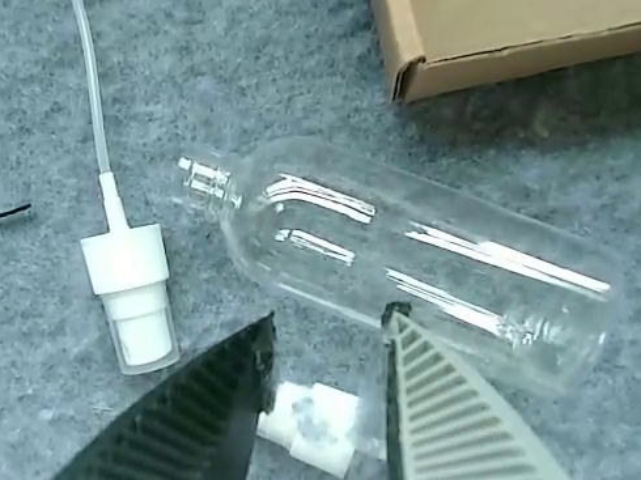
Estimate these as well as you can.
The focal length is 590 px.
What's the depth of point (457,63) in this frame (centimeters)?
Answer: The depth is 13.2 cm.
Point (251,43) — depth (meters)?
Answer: Roughly 0.174 m from the viewpoint.
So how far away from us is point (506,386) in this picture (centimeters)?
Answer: I'd say 17.4 cm.
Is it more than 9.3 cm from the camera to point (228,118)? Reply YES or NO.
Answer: YES
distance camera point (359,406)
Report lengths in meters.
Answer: I'd say 0.177 m.
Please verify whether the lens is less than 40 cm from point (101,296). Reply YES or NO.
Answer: YES
